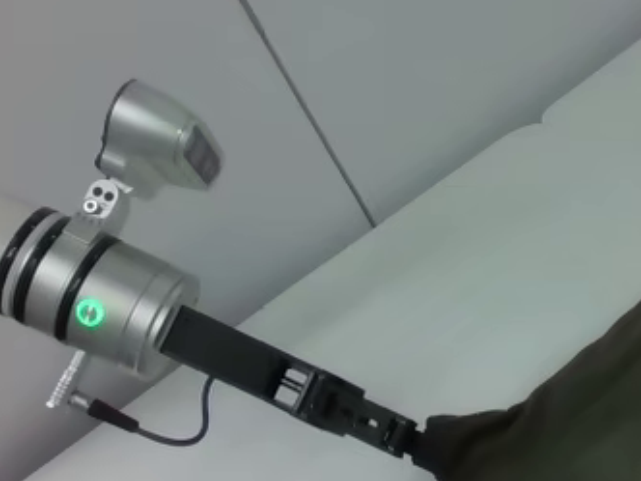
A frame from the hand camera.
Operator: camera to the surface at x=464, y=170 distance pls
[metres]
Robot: I'd estimate 0.969 m.
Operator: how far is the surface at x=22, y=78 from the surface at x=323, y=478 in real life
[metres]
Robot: approx 0.379 m
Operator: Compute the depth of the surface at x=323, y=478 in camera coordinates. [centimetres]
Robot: Looks like 68.1 cm.
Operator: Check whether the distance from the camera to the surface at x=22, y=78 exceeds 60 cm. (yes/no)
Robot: Yes.
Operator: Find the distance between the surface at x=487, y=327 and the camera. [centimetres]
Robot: It's 72.5 cm away.
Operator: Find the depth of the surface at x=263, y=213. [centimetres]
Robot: Somewhere near 95.2 cm.
